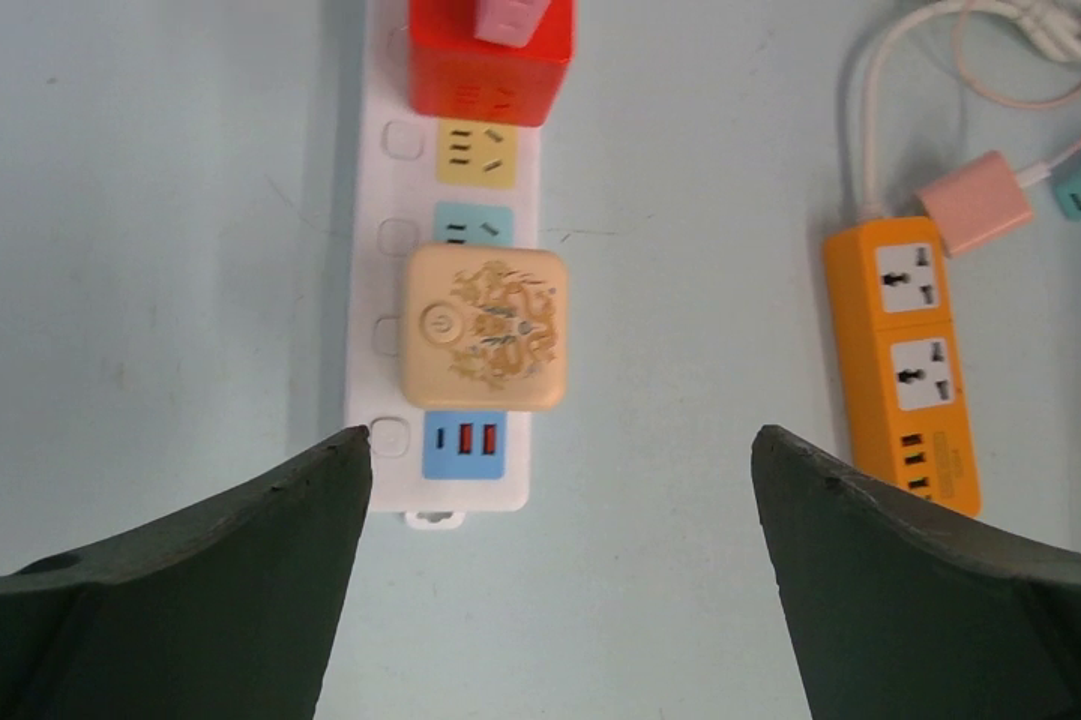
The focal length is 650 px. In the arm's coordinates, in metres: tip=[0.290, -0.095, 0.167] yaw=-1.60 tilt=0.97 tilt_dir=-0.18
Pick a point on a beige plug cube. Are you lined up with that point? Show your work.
Beige plug cube: at (485, 293)
Where the gripper would land if it went straight down: (498, 431)
Gap right in the picture ≈ -0.010 m
Gap up in the picture ≈ 0.049 m
Picture right, in the arm's axes = (cos(yaw), sin(yaw)) = (cos(-1.60), sin(-1.60)) = (-0.029, -1.000)
Picture up, in the arm's axes = (-sin(yaw), cos(yaw)) = (1.000, -0.029)
Move = gap right × picture right + gap up × picture up = -0.010 × (-0.029, -1.000) + 0.049 × (1.000, -0.029) = (0.049, 0.009) m
Goal = tip + move = (0.290, -0.095) + (0.049, 0.009) = (0.339, -0.086) m
Length of the move = √(0.049² + 0.009²) = 0.050 m
Lined up (within 0.02 m)? 0.050 ≥ 0.02, so no
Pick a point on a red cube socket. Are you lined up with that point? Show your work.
Red cube socket: at (476, 81)
Where the gripper would land if it went straight down: (498, 431)
Gap right in the picture ≈ -0.014 m
Gap up in the picture ≈ 0.134 m
Picture right, in the arm's axes = (cos(yaw), sin(yaw)) = (cos(-1.60), sin(-1.60)) = (-0.029, -1.000)
Picture up, in the arm's axes = (-sin(yaw), cos(yaw)) = (1.000, -0.029)
Move = gap right × picture right + gap up × picture up = -0.014 × (-0.029, -1.000) + 0.134 × (1.000, -0.029) = (0.134, 0.010) m
Goal = tip + move = (0.290, -0.095) + (0.134, 0.010) = (0.424, -0.085) m
Length of the move = √(0.134² + 0.010²) = 0.134 m
Lined up (within 0.02 m)? 0.134 ≥ 0.02, so no
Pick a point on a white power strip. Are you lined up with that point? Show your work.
White power strip: at (401, 191)
Where the gripper would land if it went straight down: (498, 431)
Gap right in the picture ≈ -0.042 m
Gap up in the picture ≈ 0.102 m
Picture right, in the arm's axes = (cos(yaw), sin(yaw)) = (cos(-1.60), sin(-1.60)) = (-0.029, -1.000)
Picture up, in the arm's axes = (-sin(yaw), cos(yaw)) = (1.000, -0.029)
Move = gap right × picture right + gap up × picture up = -0.042 × (-0.029, -1.000) + 0.102 × (1.000, -0.029) = (0.103, 0.039) m
Goal = tip + move = (0.290, -0.095) + (0.103, 0.039) = (0.393, -0.056) m
Length of the move = √(0.103² + 0.039²) = 0.110 m
Lined up (within 0.02 m)? 0.110 ≥ 0.02, so no
